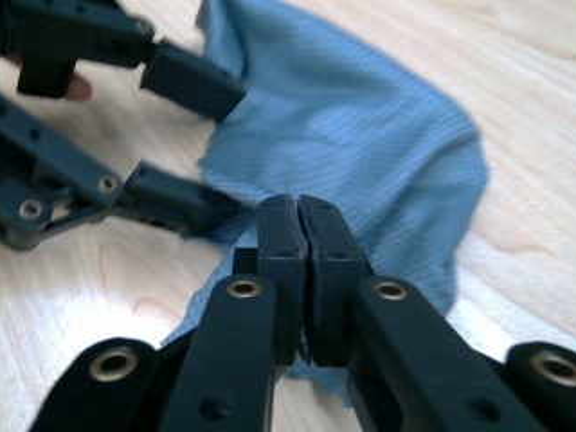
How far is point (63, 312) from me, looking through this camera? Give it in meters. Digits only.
0.140
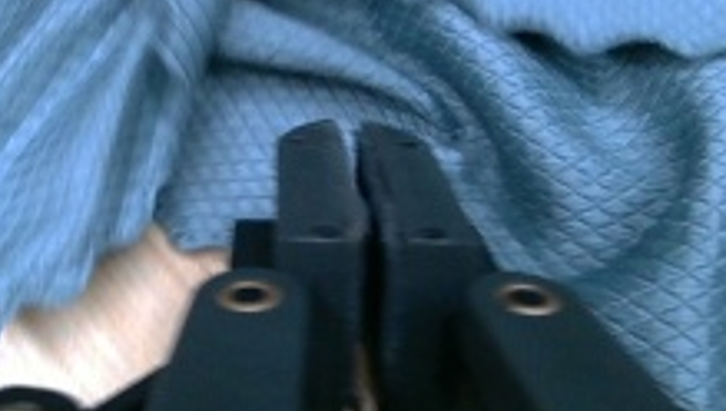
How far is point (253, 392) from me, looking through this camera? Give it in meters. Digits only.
0.058
